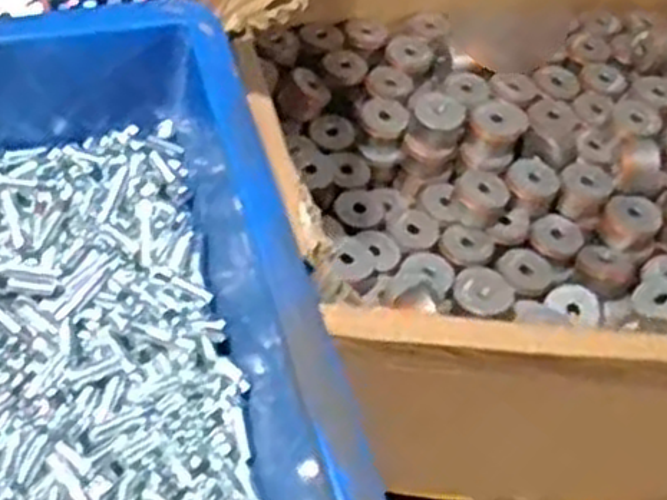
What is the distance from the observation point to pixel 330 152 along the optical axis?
70.1cm

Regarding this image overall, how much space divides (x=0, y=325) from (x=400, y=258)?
12.46 inches

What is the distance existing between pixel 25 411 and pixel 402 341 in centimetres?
16.2

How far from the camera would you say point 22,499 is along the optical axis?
0.359 metres

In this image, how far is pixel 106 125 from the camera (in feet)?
1.453

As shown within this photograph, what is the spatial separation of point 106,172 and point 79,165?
1.7cm

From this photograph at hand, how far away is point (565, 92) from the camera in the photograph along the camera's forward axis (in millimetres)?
751

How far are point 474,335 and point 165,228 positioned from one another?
0.463ft

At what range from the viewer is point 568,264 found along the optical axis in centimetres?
68.8

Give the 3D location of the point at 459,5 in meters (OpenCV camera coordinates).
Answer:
(0.101, -0.200, 0.800)

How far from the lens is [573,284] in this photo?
2.207 feet

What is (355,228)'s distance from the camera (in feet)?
2.162

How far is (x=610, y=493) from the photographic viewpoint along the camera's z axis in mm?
565

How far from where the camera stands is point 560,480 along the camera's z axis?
54.7 cm

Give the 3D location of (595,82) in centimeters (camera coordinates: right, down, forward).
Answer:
(19.6, -12.9, 76.6)

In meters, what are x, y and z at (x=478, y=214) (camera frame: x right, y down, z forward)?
(0.095, -0.025, 0.672)
